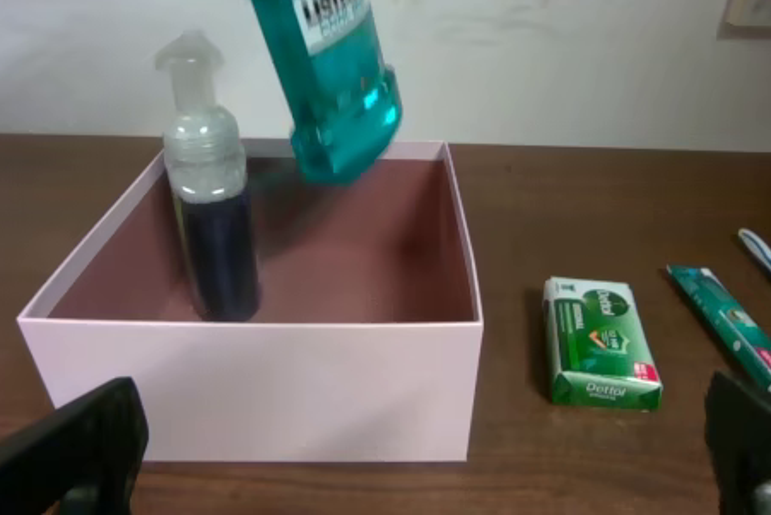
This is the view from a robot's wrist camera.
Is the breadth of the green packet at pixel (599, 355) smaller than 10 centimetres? Yep.
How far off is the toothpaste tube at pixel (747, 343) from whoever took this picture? Depth: 33.1 centimetres.
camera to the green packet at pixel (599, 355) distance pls 30.7 centimetres.
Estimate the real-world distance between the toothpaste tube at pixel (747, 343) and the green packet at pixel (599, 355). Approximately 10.1 centimetres.
